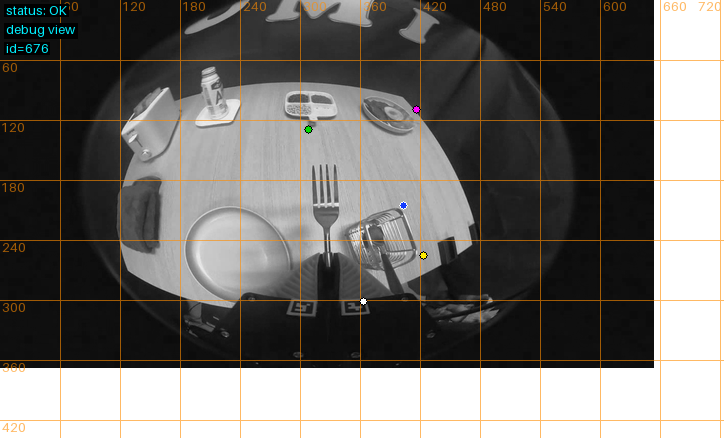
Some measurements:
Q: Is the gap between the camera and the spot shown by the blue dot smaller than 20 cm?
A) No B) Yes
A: A)
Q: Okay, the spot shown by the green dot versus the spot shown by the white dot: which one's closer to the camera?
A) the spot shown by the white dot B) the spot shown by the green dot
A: A)
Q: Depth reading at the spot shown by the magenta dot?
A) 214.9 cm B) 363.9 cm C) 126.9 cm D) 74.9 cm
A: D)
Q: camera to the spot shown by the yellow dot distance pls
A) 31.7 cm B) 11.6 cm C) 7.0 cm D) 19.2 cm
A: A)
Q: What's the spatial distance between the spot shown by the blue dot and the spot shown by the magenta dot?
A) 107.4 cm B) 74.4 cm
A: B)
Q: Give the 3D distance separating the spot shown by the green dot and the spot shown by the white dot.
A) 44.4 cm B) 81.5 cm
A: A)
